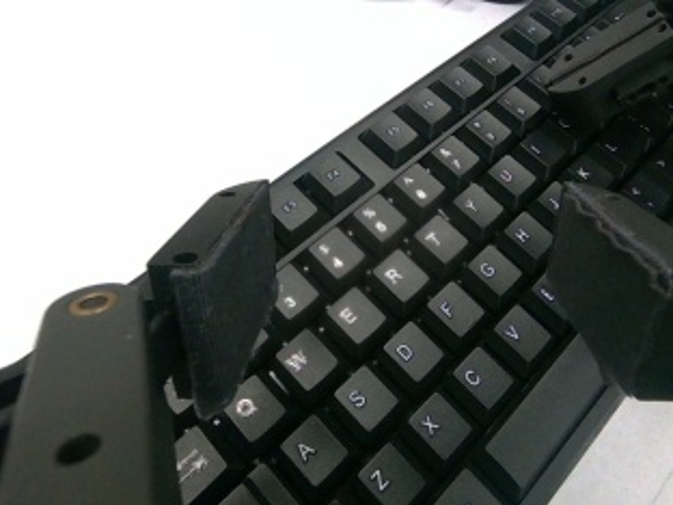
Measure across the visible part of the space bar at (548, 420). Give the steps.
Real span ≈ 1.5 cm
Opposite edges: (525, 401), (566, 435)
Apparent span = sqrt((566 - 525)^2 + (435 - 401)^2) = 53 px
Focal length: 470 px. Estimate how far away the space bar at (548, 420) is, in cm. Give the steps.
Depth = focal length * real span / apparent span = 470 * 1.5 / 53 = 13.3 cm
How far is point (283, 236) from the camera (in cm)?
14.8
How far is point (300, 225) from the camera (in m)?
0.148
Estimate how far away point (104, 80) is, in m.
0.193
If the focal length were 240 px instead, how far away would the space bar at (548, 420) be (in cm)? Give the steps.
Depth = focal length * real span / apparent span = 240 * 1.5 / 53 = 6.8 cm
